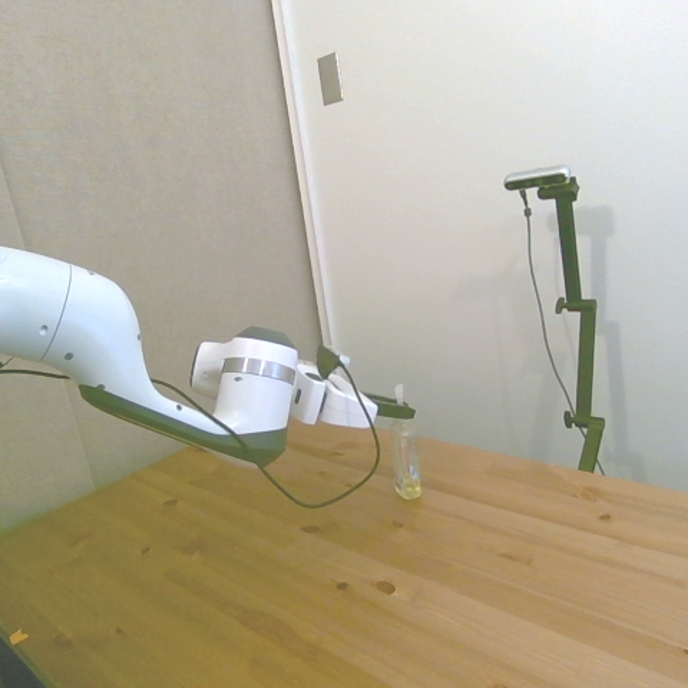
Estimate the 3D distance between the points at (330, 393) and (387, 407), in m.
0.134
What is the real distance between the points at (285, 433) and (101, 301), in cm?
29.3
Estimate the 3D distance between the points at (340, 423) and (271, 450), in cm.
12.4
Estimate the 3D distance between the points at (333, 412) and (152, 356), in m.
0.284
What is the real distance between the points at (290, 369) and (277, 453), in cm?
10.9
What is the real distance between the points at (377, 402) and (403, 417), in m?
0.059
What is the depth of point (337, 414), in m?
0.792
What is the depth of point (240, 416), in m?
0.698
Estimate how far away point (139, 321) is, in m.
0.568
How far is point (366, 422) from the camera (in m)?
0.802
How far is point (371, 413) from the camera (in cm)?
80.3
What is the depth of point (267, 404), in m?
0.709
